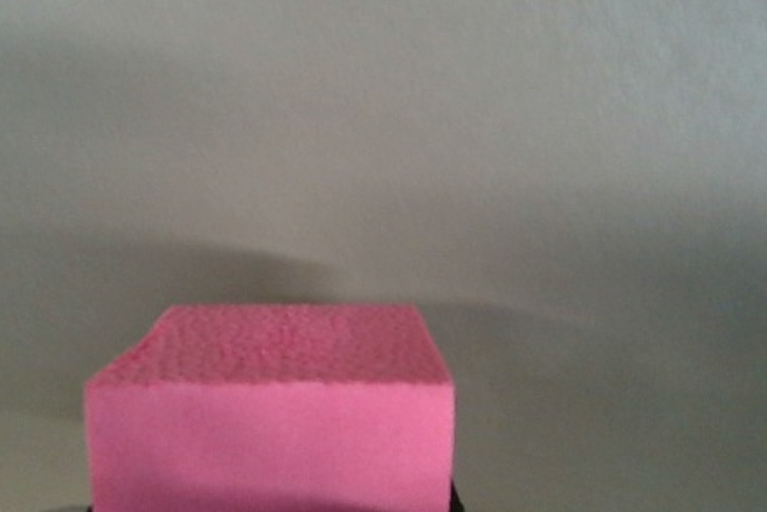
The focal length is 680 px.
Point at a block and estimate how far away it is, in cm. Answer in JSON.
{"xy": [273, 441], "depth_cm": 10.8}
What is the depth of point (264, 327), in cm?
14.1
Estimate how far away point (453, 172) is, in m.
0.201
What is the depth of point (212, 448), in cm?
10.8
